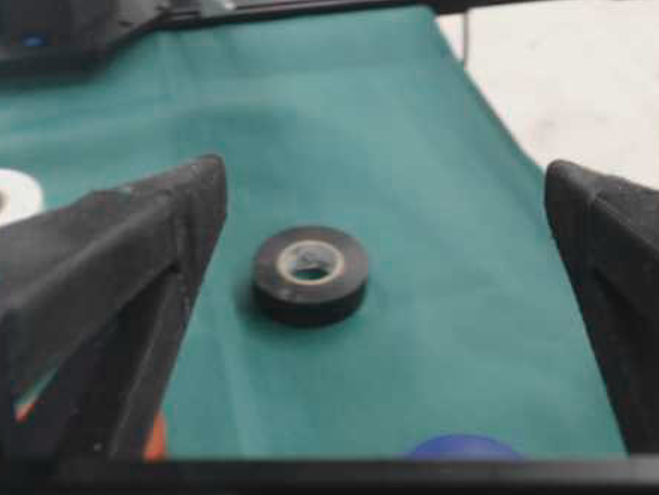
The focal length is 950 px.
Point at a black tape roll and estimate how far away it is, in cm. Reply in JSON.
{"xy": [310, 269], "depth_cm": 56.8}
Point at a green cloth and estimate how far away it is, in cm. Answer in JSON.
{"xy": [348, 123], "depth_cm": 70.8}
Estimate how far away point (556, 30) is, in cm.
282.8
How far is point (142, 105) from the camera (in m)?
0.713
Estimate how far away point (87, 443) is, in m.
0.123
